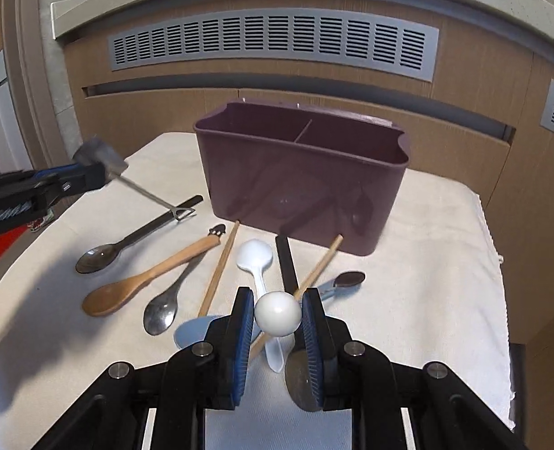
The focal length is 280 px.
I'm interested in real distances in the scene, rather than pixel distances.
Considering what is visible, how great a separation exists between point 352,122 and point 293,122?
0.197ft

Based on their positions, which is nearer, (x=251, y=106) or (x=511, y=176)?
(x=251, y=106)

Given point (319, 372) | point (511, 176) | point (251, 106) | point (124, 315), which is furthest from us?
point (511, 176)

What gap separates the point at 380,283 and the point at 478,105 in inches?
11.67

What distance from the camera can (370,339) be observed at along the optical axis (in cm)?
19.1

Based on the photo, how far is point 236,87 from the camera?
41.5 centimetres

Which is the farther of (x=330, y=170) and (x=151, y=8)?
(x=151, y=8)

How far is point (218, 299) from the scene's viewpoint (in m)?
0.22

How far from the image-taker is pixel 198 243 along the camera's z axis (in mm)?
259

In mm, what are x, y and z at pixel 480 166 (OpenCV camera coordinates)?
(314, -89, 338)

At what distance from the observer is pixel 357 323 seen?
20.2 cm

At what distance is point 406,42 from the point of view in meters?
0.28

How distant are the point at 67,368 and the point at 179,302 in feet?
0.39

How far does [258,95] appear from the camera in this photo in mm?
405

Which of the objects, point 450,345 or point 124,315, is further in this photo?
point 124,315

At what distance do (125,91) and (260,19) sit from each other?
13.41 inches

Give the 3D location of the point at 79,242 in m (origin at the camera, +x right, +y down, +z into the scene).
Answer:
(-0.231, 0.020, 0.265)

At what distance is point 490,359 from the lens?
0.16 meters

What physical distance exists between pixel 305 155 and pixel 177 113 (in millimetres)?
373

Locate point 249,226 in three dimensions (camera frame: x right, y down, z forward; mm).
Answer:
(-28, 2, 288)

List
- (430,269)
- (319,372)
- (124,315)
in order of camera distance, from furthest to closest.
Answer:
(430,269) > (124,315) > (319,372)

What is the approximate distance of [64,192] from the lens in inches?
5.39
